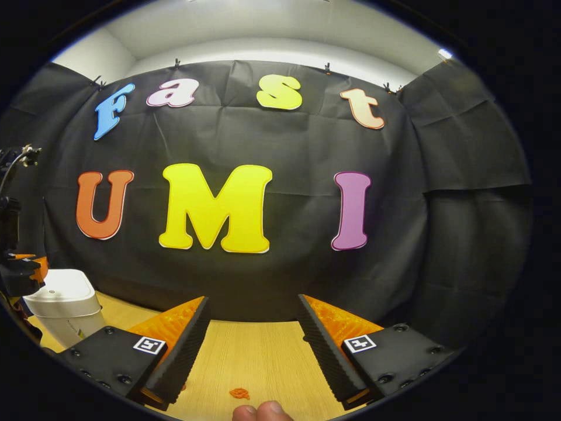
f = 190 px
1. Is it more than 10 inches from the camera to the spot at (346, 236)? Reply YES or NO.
YES.
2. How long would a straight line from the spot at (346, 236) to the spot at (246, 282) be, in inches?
Approximately 14.8 inches.
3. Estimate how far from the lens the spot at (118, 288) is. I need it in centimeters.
Approximately 46.4 centimeters.
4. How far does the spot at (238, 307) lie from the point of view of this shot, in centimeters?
Approximately 56.8 centimeters.
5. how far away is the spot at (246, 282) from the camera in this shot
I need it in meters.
Approximately 0.553 meters.
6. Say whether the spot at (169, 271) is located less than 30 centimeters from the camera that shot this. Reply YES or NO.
NO.
